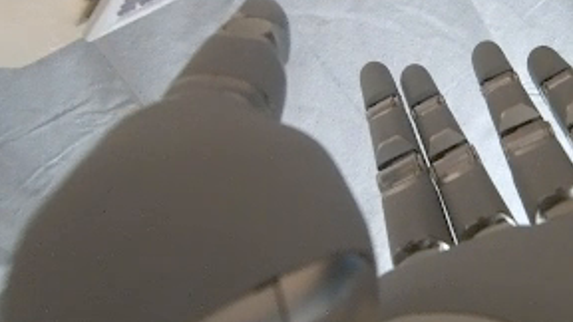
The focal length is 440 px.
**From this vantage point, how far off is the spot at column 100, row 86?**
Approx. 22.8 inches.

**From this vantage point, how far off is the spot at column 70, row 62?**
Approx. 22.6 inches.

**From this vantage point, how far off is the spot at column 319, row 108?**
Approx. 22.2 inches.

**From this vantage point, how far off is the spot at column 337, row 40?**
Approx. 21.3 inches.

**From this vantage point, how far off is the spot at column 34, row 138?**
Approx. 23.3 inches.

